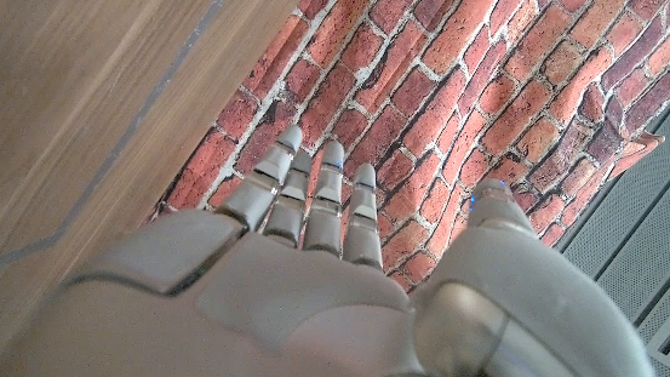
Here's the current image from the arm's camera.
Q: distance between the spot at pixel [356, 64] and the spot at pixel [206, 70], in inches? 12.1 inches
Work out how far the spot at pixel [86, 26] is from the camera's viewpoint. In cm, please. 18.4 centimeters
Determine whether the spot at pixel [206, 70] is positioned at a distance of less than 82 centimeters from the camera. Yes
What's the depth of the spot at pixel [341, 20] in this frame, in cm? 56.4 centimeters
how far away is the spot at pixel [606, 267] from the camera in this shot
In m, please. 1.160 meters
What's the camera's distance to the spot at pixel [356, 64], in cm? 56.9 centimeters
